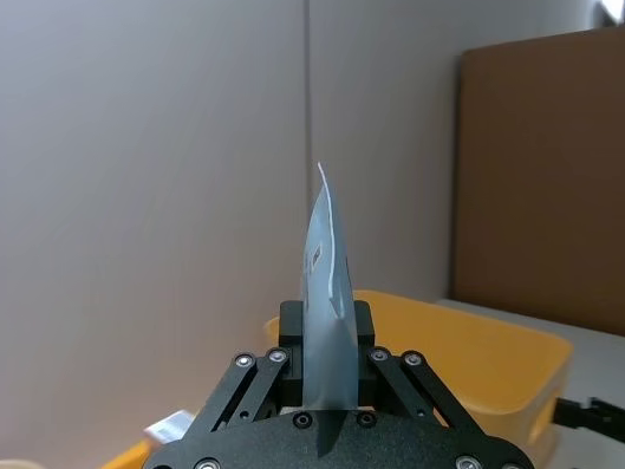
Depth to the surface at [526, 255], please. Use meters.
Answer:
0.89
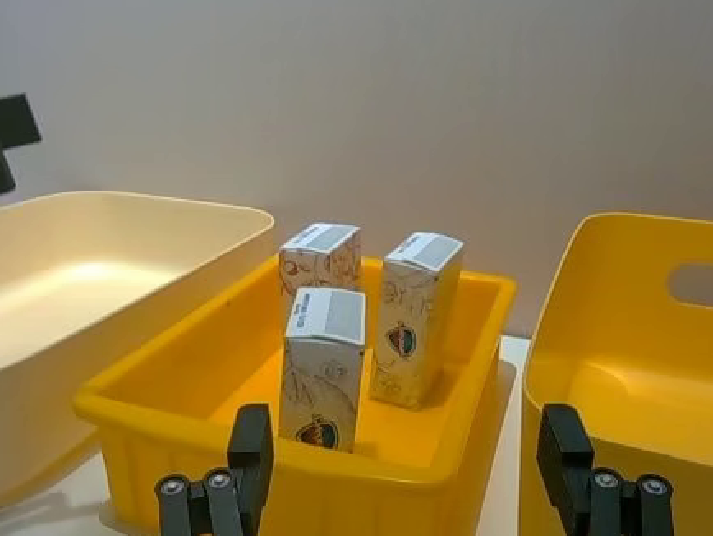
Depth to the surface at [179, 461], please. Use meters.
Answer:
0.28
